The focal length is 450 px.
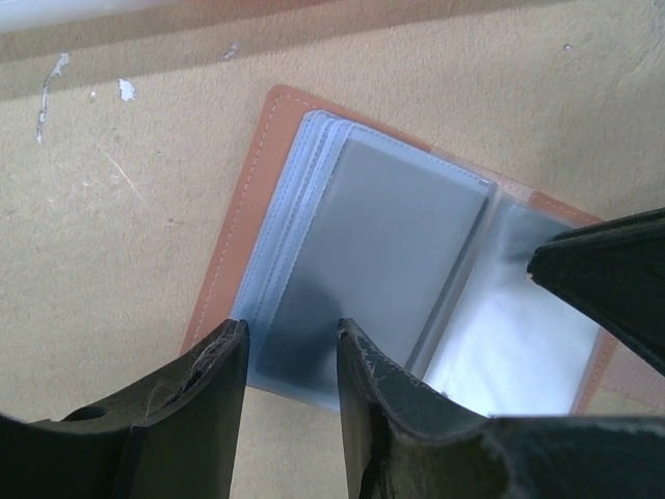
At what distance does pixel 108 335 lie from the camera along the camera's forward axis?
6.30 inches

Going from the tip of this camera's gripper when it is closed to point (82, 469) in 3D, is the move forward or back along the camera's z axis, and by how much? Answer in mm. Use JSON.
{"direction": "back", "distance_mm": 103}

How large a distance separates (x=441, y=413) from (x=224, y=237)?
107mm

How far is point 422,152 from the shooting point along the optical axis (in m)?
0.156

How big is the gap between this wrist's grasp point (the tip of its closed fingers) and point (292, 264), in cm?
2.2

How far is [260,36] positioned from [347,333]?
10.0 cm

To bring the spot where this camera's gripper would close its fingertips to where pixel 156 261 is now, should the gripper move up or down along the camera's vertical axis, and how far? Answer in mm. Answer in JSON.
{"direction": "up", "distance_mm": 22}

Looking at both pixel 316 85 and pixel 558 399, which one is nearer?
pixel 316 85

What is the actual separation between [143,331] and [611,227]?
0.532ft

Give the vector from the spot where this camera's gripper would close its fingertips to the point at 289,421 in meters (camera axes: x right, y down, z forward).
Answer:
(-0.003, 0.042, 0.028)

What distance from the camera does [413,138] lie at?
15.9cm

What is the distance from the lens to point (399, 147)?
0.496ft

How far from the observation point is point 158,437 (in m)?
0.060

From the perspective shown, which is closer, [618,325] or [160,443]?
[160,443]

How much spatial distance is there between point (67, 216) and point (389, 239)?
0.111 m

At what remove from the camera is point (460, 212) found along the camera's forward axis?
0.521ft

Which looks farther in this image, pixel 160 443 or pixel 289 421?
pixel 289 421

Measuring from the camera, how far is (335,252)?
152 millimetres

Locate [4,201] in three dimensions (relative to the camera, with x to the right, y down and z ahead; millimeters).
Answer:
(-112, -17, 147)

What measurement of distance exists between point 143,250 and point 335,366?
0.270ft

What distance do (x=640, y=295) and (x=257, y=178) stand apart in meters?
0.124

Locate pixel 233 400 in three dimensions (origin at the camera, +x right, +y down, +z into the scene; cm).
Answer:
(-2.6, 4.0, 11.6)

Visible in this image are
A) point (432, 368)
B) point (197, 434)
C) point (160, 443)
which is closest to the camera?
point (160, 443)

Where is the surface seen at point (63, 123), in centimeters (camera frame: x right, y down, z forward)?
(-9.0, -4.2, 14.5)

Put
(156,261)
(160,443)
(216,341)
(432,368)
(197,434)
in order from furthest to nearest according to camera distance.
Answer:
(432,368), (156,261), (216,341), (197,434), (160,443)

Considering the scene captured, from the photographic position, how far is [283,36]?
0.148 m

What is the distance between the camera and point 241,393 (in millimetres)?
130
